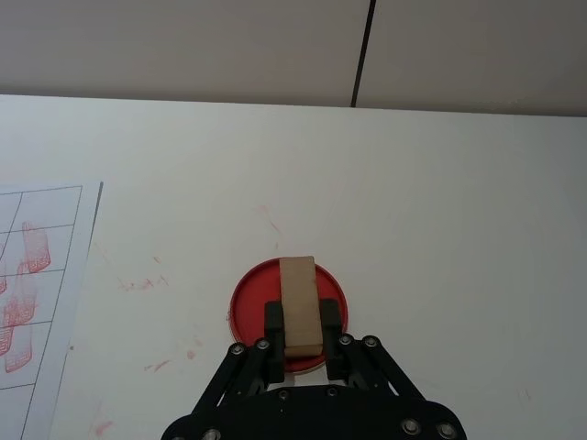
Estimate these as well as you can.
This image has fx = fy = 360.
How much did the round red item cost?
Can't tell from the photo.
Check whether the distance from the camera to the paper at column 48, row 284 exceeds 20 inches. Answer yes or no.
no
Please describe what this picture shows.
A black gripper holds a tan block over a round red pad on a white table, next to a sheet of paper with a grid and red marks.
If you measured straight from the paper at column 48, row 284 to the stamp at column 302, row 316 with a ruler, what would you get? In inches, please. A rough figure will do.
6 inches
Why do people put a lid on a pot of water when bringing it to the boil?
The lid keeps heat in, so the water boils sooner.
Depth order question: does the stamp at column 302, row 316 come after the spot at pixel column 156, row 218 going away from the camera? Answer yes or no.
no
